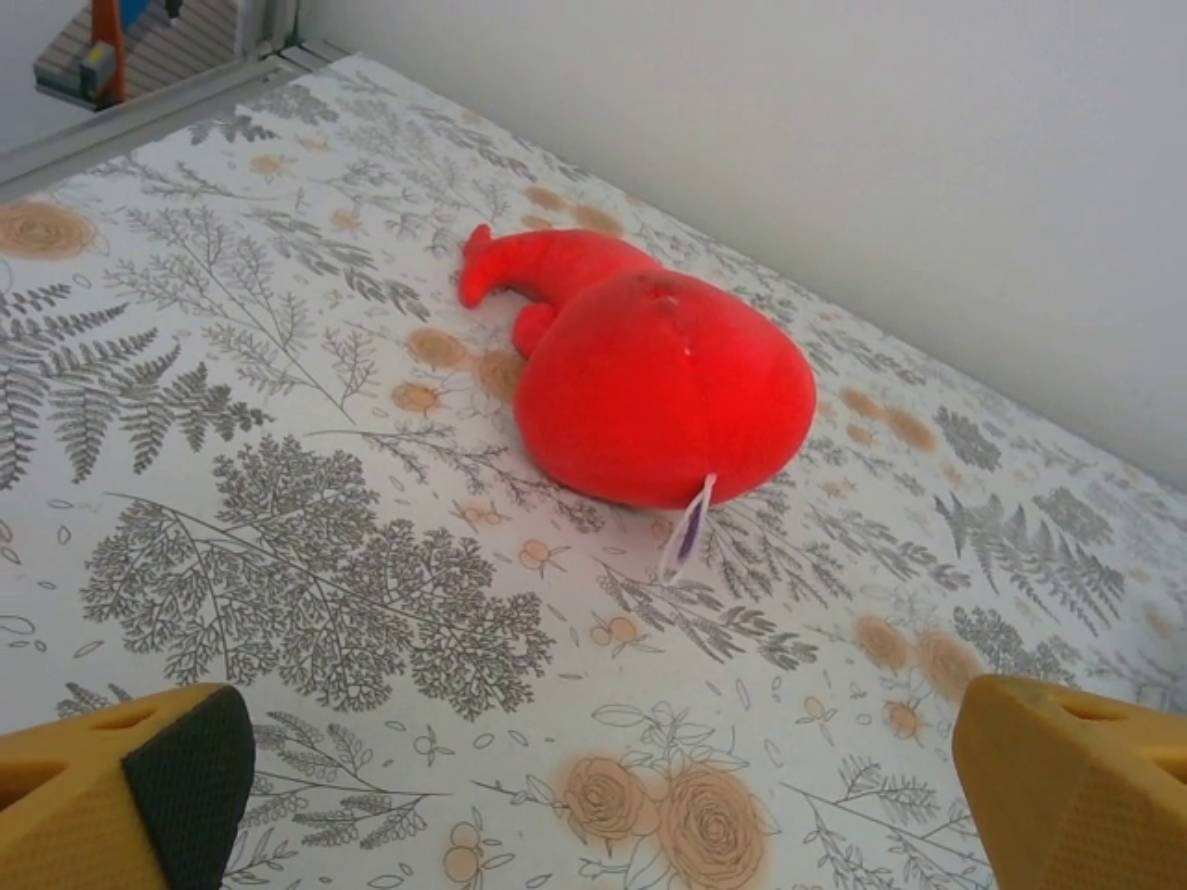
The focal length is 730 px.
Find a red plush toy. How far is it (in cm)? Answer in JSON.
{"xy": [664, 397], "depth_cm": 27.6}
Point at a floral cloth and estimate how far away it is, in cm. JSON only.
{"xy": [269, 486], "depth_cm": 27.5}
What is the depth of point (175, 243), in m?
0.34
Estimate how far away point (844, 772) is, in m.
0.29
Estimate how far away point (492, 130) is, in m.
0.56
